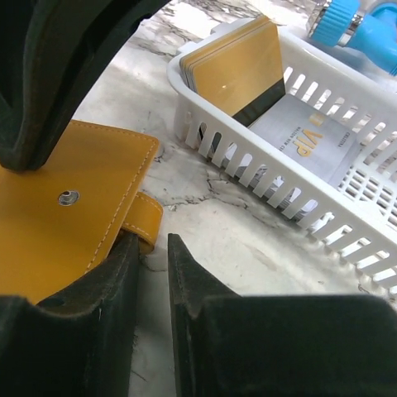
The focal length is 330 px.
> Can you tell me the distance from the gripper's fingers to the white basket at (272,190) in inches? Just the number.
2.8
> Under 5 in from my fingertips to the orange-brown card holder at (25,239)?
Yes
